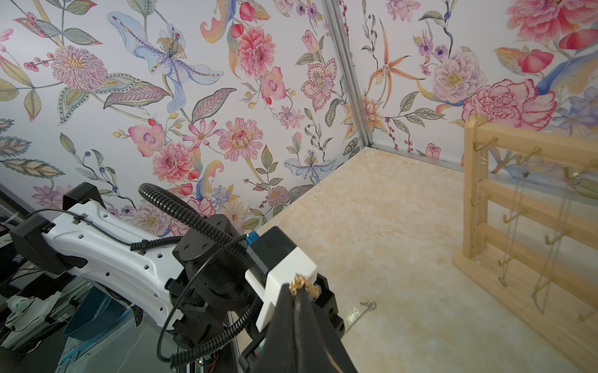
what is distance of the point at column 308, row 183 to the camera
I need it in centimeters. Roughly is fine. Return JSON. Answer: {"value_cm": 88}
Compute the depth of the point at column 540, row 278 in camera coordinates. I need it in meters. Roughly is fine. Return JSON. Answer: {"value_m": 0.34}
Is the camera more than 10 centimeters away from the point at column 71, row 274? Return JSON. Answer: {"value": true}
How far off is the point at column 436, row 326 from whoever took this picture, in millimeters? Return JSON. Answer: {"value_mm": 357}
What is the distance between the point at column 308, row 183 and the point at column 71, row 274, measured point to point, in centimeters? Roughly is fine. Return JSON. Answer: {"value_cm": 72}
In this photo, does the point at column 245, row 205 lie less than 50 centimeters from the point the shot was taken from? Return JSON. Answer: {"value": false}
